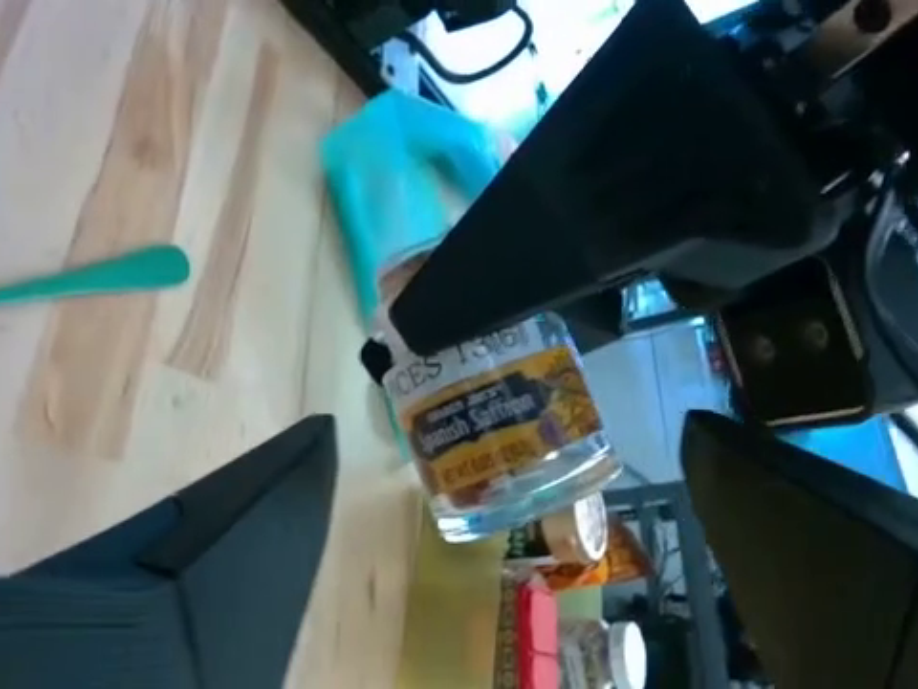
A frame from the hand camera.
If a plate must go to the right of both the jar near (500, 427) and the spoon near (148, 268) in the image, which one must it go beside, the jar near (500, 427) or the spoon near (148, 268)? the jar
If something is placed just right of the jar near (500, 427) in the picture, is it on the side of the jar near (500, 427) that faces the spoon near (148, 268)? no
